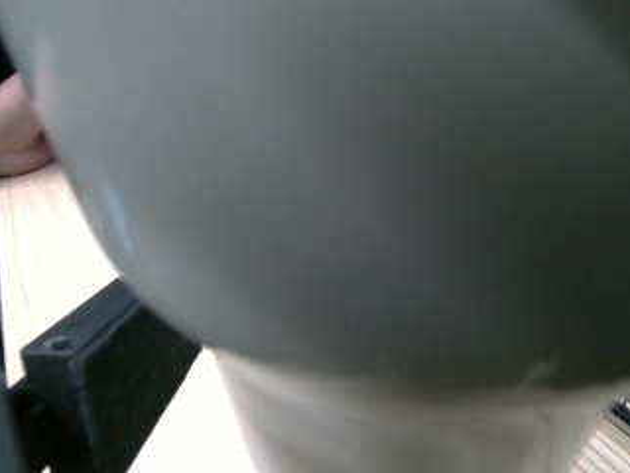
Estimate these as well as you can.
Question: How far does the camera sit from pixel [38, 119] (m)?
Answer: Around 0.376 meters.

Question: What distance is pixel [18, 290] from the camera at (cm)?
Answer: Around 26.8 centimeters.

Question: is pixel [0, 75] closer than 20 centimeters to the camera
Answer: No.

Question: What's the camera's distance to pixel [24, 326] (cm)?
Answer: Around 24.4 centimeters.

